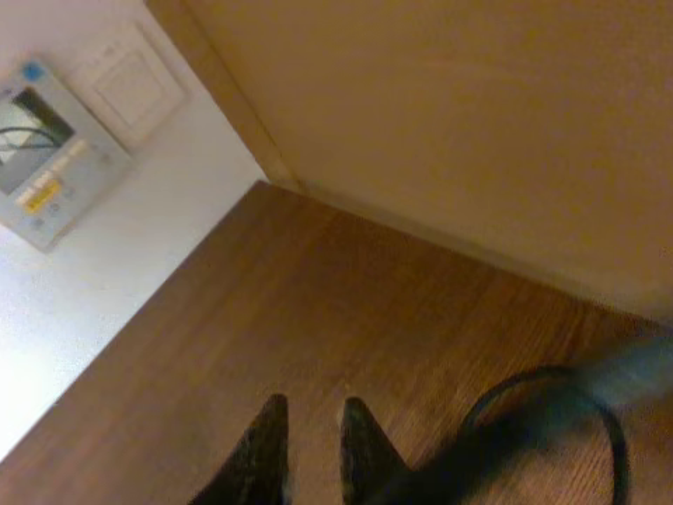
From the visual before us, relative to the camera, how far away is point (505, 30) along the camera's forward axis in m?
0.244

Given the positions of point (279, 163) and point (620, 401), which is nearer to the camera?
point (620, 401)

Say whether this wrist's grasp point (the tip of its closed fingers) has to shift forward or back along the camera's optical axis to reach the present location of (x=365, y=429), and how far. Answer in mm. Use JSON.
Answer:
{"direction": "back", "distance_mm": 19}

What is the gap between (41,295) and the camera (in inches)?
17.38

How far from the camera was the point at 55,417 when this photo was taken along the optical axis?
1.555 feet

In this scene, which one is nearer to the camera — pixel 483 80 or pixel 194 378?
pixel 483 80

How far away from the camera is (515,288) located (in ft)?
1.246

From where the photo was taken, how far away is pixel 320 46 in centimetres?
35.0

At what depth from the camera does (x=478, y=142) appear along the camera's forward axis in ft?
1.049

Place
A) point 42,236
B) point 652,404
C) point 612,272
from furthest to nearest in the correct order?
point 42,236 > point 612,272 > point 652,404

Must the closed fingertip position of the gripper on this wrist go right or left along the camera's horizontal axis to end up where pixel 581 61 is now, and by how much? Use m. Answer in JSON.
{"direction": "right", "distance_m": 0.126}

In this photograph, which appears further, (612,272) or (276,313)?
(276,313)

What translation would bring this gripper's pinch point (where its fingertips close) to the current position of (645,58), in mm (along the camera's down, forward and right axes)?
(-123, 115, 144)

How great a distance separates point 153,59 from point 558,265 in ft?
1.364

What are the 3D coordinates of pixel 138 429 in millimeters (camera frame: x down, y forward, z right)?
(170, 427, -190)

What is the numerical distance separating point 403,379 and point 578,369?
12.6cm

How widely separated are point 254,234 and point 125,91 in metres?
0.201

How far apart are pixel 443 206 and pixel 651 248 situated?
0.160 m

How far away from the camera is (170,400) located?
0.435 m

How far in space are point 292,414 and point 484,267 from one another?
0.682ft

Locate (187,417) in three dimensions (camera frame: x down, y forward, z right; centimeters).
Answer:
(15.3, 41.6, -13.9)

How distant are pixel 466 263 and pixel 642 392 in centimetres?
15.9

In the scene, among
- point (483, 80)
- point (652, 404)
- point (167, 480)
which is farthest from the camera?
point (167, 480)

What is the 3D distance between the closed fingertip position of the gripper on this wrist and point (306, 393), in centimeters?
30.7

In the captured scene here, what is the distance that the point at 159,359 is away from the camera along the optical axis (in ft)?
1.545

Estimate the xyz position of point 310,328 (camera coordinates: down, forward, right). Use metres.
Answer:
(0.071, 0.427, -0.025)

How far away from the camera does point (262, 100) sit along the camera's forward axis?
47.5cm
